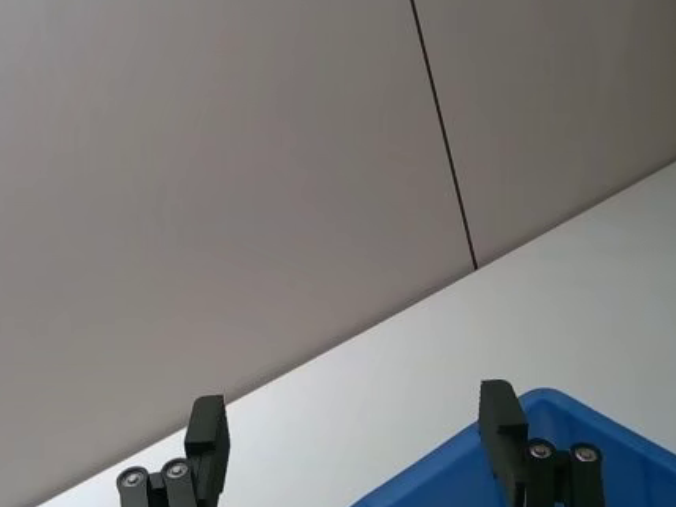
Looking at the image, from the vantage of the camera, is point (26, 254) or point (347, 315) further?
point (347, 315)

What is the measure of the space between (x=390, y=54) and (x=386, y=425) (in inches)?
12.48

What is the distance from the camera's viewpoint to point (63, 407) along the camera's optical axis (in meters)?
0.476

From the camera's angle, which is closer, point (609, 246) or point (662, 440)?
point (662, 440)

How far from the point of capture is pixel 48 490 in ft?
1.582

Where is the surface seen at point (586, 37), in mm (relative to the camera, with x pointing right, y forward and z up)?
(266, 652, 232)

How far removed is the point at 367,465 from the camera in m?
0.435

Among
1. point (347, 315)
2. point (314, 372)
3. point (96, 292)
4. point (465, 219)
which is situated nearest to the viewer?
point (96, 292)

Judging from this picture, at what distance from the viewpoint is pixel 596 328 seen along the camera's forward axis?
51.0 cm

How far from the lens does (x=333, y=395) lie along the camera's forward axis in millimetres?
511

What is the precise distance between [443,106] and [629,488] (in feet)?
1.241

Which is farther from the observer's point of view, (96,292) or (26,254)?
(96,292)

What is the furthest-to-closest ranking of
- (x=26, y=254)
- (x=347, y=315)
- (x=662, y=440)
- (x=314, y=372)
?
(x=347, y=315)
(x=314, y=372)
(x=26, y=254)
(x=662, y=440)

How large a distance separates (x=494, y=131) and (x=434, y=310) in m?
0.192

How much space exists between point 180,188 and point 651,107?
558mm

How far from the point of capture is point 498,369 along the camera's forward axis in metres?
0.494

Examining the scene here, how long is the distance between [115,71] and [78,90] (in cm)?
3.1

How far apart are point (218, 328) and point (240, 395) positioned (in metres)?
0.067

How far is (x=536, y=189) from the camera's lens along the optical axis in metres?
0.670

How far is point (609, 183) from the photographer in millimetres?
719

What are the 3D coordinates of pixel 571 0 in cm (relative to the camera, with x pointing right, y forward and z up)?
(24.3, 63.0, 26.3)

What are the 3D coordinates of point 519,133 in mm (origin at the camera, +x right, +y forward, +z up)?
(187, 640, 125)

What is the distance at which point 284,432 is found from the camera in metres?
0.485
